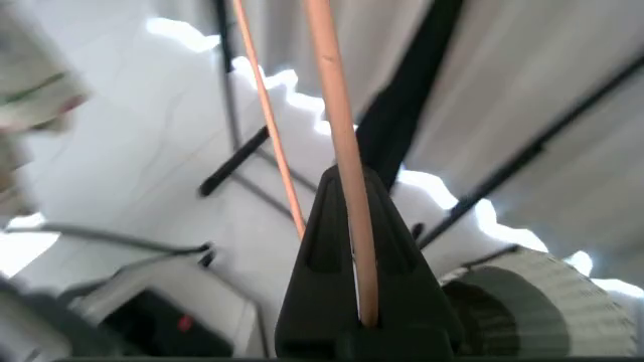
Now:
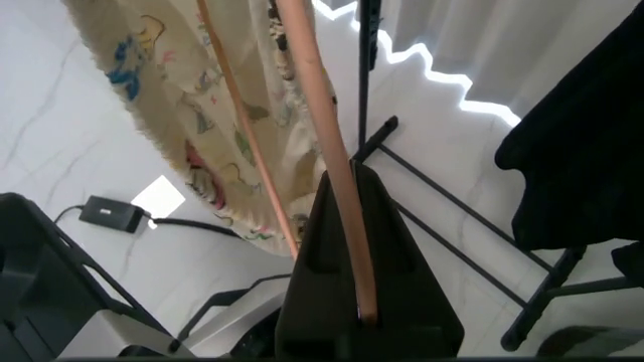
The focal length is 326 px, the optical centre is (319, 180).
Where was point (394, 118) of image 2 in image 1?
[265, 128]
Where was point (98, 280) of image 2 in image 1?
out of view
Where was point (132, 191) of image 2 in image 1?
out of view
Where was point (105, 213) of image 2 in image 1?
out of view
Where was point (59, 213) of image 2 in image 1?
out of view
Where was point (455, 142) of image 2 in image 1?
[319, 147]
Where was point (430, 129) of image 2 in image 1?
[298, 136]
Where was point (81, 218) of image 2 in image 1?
out of view
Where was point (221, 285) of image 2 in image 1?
hidden
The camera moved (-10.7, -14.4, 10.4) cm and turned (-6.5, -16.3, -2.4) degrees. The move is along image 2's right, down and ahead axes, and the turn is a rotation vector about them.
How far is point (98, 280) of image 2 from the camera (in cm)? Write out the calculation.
Match in image 1: out of view, so can't triangulate
Depth ~ 35.9 cm
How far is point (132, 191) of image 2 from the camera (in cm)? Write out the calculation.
Match in image 1: out of view, so can't triangulate
Depth ~ 120.3 cm
